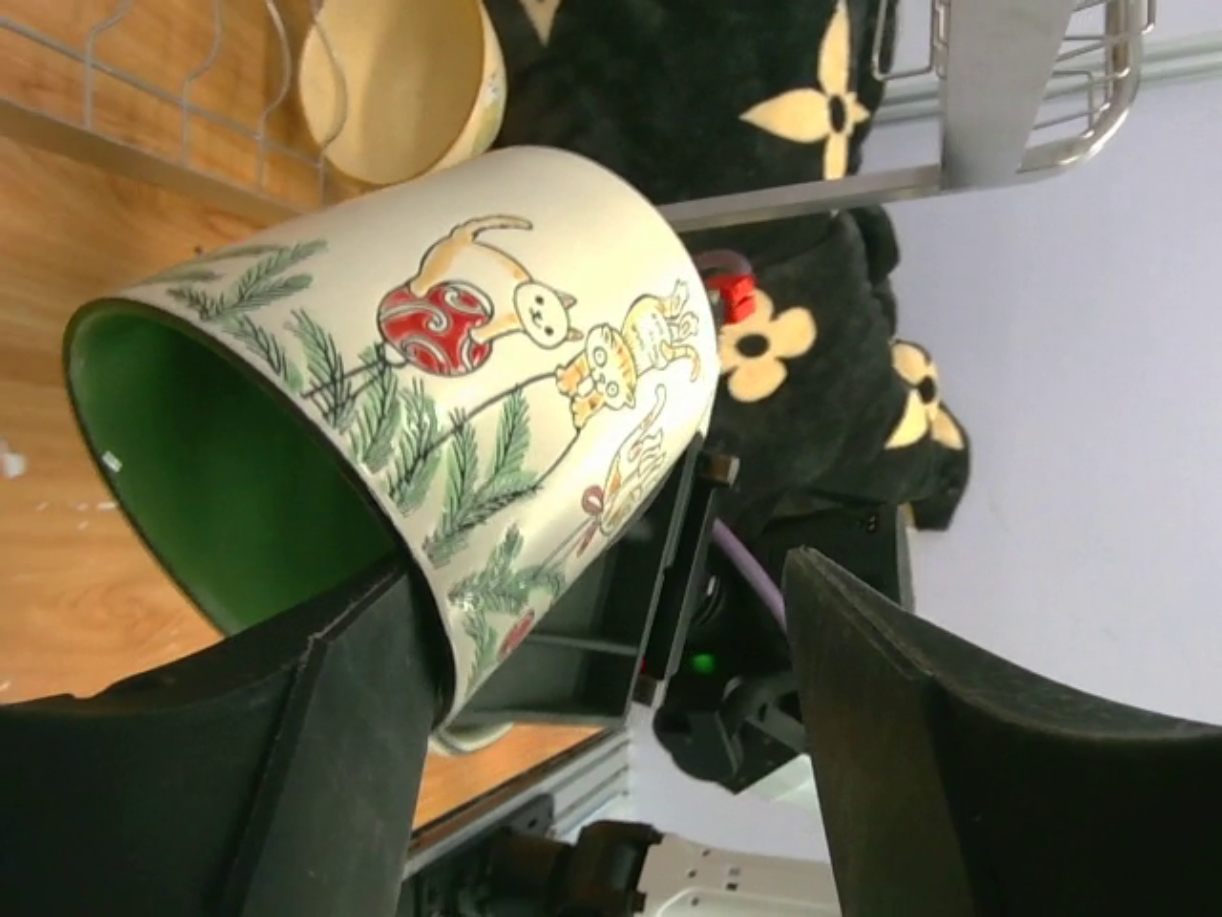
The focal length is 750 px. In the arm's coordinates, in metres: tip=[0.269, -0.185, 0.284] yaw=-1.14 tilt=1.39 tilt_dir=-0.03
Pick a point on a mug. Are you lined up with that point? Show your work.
Mug: at (455, 367)
Spot straight below the gripper: (306, 561)
Error right in the picture ~ -0.039 m (as if seen from straight overhead; perspective puts the point's pixel right of the landing spot)
Error up in the picture ~ 0.029 m
Picture right, in the arm's axes = (cos(yaw), sin(yaw)) = (cos(-1.14), sin(-1.14)) = (0.418, -0.909)
Picture up, in the arm's axes = (-sin(yaw), cos(yaw)) = (0.909, 0.418)
Move = error right * picture right + error up * picture up = -0.039 * (0.418, -0.909) + 0.029 * (0.909, 0.418) = (0.010, 0.048) m
New position = tip + move = (0.269, -0.185) + (0.010, 0.048) = (0.279, -0.137) m
Length of the move = sqrt(0.010**2 + 0.048**2) = 0.049 m
Lined up (within 0.02 m)? 0.049 >= 0.02, so no
